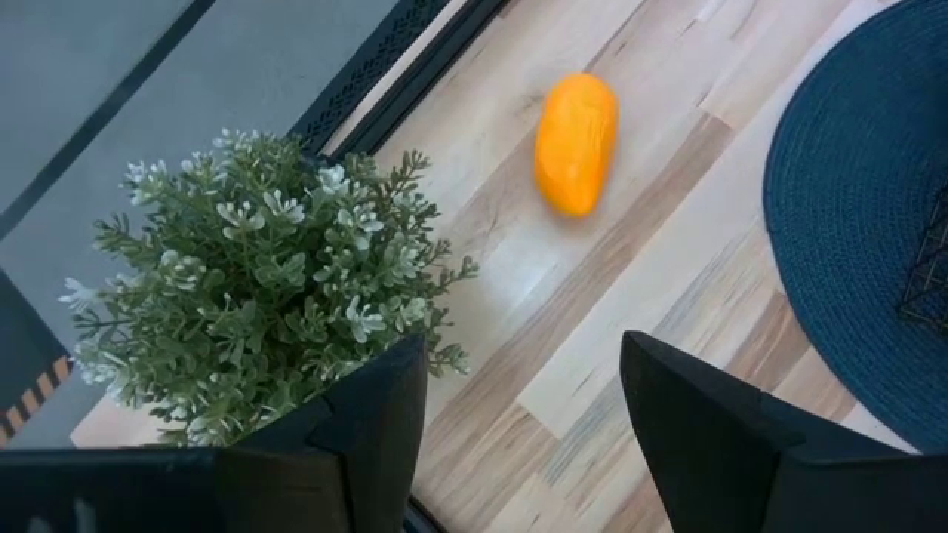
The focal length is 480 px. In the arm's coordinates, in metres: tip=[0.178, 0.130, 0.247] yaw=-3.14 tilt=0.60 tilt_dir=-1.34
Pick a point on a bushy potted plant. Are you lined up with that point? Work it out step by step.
Bushy potted plant: at (285, 258)
Spot straight below the gripper: (547, 376)
Error right in the image ≈ -0.105 m
Error up in the image ≈ 0.045 m
Image right, in the arm's axes = (cos(yaw), sin(yaw)) = (cos(-3.14), sin(-3.14)) = (-1.000, -0.002)
Image up, in the arm's axes = (-sin(yaw), cos(yaw)) = (0.002, -1.000)
Move = error right × image right + error up × image up = -0.105 × (-1.000, -0.002) + 0.045 × (0.002, -1.000) = (0.105, -0.045) m
Goal = tip + move = (0.178, 0.130) + (0.105, -0.045) = (0.283, 0.085) m
Distance to move = √(0.105² + (-0.045)²) = 0.114 m
Lined up (within 0.02 m)? 0.114 ≥ 0.02, so no
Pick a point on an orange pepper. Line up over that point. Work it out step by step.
Orange pepper: at (578, 131)
Spot straight below the gripper: (547, 376)
Error right in the image ≈ 0.028 m
Error up in the image ≈ 0.170 m
Image right, in the arm's axes = (cos(yaw), sin(yaw)) = (cos(-3.14), sin(-3.14)) = (-1.000, -0.002)
Image up, in the arm's axes = (-sin(yaw), cos(yaw)) = (0.002, -1.000)
Move = error right × image right + error up × image up = 0.028 × (-1.000, -0.002) + 0.170 × (0.002, -1.000) = (-0.028, -0.170) m
Goal = tip + move = (0.178, 0.130) + (-0.028, -0.170) = (0.150, -0.040) m
Distance to move = √((-0.028)² + (-0.170)²) = 0.172 m
Lined up before the move (within 0.02 m)? 0.172 ≥ 0.02, so no
